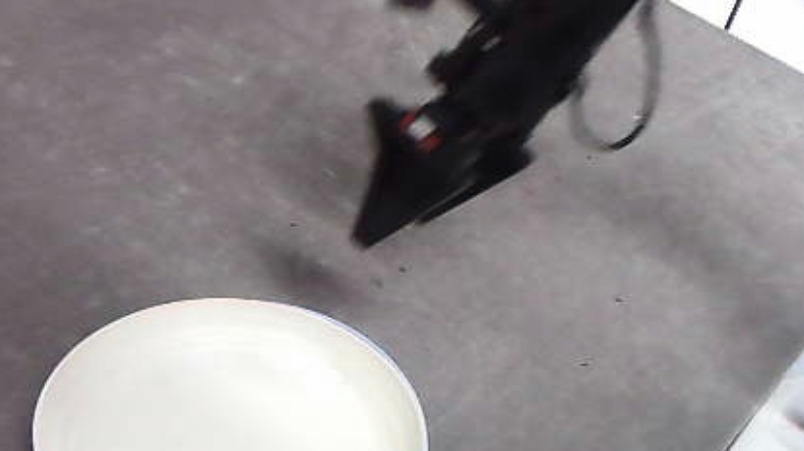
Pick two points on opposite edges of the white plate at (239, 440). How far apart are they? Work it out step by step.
Real size ≈ 20.9 cm
Opposite edges: (33, 447), (427, 447)
Size in pixels = 427 - 33 = 394 px
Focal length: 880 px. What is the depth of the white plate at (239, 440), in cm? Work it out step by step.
Depth = focal length · real size / size in pixels = 880 · 20.9 / 394 = 46.7 cm
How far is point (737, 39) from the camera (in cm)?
103.8
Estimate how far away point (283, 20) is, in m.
0.844
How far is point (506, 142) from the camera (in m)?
0.525
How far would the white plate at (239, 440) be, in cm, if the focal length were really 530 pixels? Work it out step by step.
Depth = focal length · real size / size in pixels = 530 · 20.9 / 394 = 28.1 cm
